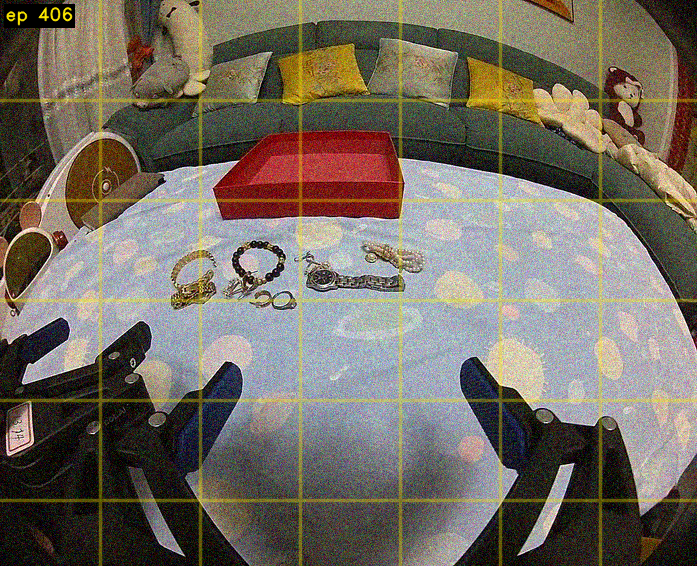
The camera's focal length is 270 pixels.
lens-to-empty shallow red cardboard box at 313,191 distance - 30 centimeters.
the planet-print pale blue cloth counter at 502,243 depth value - 29 centimeters.
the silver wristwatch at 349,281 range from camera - 25 centimeters.
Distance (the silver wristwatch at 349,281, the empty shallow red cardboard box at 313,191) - 12 centimeters.
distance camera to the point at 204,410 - 7 centimeters.
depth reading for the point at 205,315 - 22 centimeters.
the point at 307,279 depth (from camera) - 25 centimeters.
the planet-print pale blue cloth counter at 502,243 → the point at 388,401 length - 24 centimeters.
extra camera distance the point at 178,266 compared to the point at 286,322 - 5 centimeters.
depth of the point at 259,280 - 25 centimeters.
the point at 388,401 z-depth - 17 centimeters.
